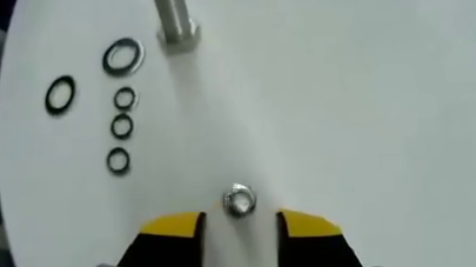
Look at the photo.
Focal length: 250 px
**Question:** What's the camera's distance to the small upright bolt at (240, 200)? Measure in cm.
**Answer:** 14.0 cm

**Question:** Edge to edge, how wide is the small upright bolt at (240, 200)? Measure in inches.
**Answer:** 0.8 in

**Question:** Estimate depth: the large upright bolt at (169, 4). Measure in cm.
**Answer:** 14.2 cm

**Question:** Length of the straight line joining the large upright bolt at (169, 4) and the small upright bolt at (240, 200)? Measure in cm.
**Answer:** 12.6 cm

